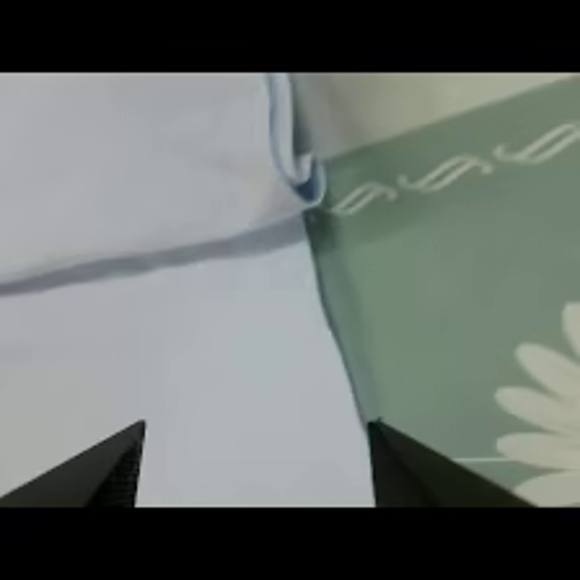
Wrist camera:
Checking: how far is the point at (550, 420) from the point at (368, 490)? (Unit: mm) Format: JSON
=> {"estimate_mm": 91}
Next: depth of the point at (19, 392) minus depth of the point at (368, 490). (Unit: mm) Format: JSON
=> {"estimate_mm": 113}
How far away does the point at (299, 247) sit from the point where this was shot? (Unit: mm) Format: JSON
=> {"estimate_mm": 261}
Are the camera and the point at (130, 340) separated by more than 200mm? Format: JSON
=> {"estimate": true}
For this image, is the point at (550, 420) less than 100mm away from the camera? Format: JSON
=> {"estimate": false}
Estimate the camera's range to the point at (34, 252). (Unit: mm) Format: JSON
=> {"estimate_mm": 345}
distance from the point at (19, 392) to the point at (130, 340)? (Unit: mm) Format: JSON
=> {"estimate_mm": 117}
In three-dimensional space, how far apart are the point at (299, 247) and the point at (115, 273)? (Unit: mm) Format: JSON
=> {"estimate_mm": 111}
